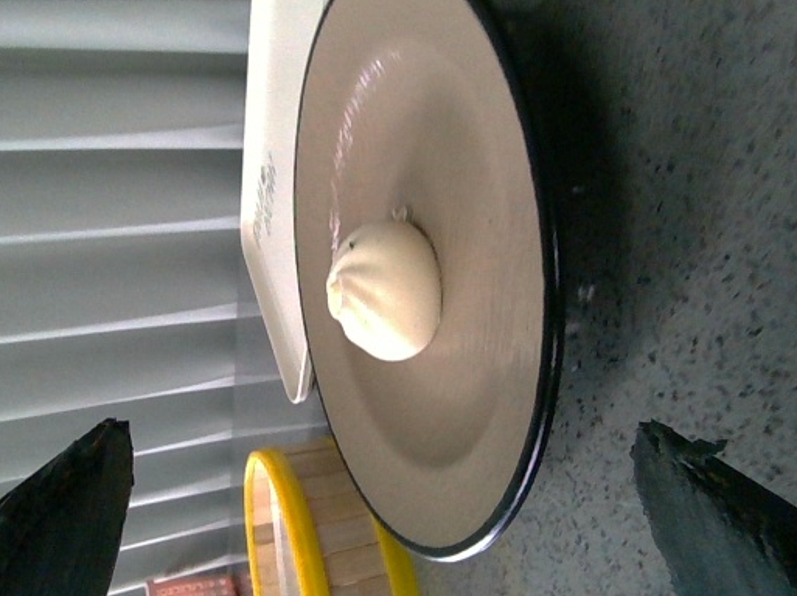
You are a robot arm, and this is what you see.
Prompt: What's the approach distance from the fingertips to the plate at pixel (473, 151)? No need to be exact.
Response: 13 centimetres

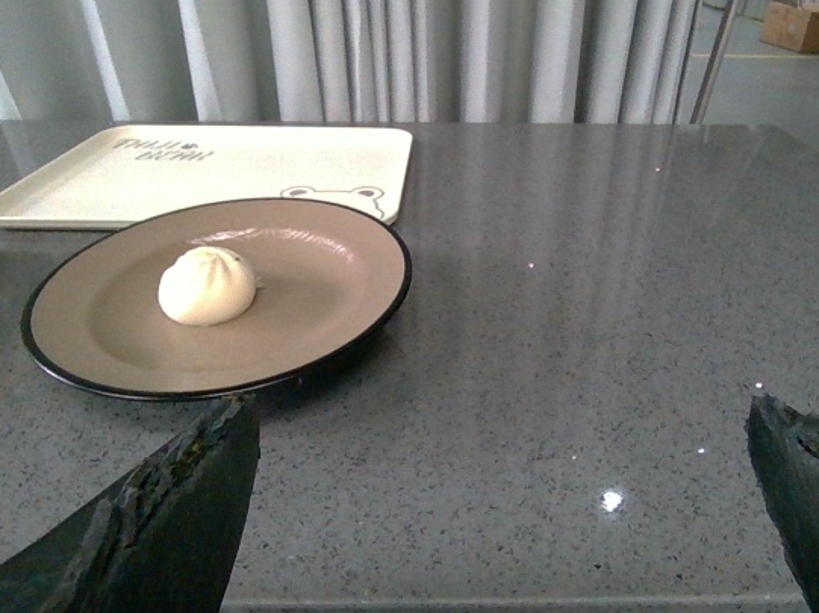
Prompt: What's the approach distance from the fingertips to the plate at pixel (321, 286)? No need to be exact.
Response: 27 centimetres

